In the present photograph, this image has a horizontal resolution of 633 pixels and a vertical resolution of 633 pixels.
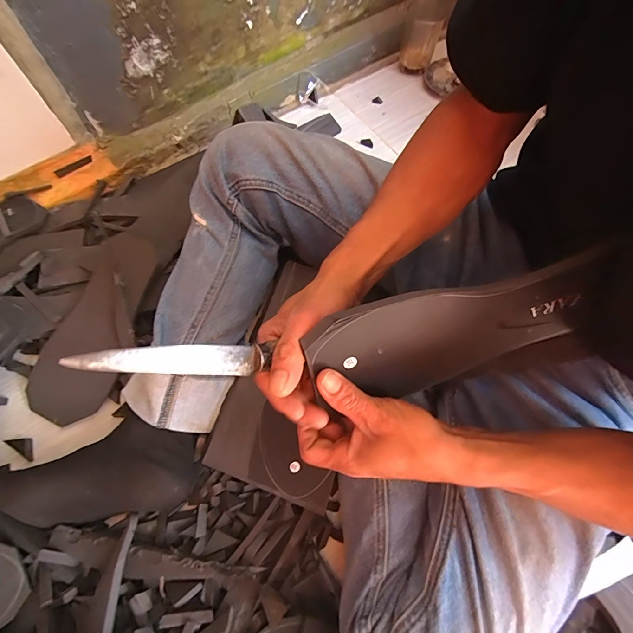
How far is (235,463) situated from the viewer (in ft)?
1.294

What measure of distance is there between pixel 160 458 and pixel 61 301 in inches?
10.10

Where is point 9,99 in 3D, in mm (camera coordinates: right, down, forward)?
(-397, -281, 457)

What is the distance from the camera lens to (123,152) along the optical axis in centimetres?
58.4

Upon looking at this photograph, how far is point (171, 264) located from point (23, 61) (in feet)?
0.992

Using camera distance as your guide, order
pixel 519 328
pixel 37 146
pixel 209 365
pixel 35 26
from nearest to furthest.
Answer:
pixel 209 365 → pixel 519 328 → pixel 35 26 → pixel 37 146

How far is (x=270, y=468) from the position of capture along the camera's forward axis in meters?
0.389

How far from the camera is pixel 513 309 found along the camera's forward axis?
11.03 inches

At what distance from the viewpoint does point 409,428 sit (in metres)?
0.250

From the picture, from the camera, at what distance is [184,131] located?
60.6 centimetres

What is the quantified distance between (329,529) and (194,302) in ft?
0.981

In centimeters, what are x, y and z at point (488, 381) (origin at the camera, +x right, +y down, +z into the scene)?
(17.0, 6.4, 34.8)

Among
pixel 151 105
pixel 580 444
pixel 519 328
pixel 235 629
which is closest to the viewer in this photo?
pixel 580 444

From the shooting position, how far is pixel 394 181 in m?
0.319

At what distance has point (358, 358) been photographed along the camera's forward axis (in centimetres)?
26.3

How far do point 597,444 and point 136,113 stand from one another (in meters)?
0.730

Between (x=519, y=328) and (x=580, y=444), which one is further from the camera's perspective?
(x=519, y=328)

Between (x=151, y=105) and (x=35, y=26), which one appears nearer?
(x=35, y=26)

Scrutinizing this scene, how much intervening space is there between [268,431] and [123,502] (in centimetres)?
16.3

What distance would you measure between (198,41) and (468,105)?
18.41 inches

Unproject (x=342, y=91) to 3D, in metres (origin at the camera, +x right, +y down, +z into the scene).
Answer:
(0.051, -0.440, 0.690)

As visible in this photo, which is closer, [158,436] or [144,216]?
[158,436]

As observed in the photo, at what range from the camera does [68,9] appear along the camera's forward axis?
446mm
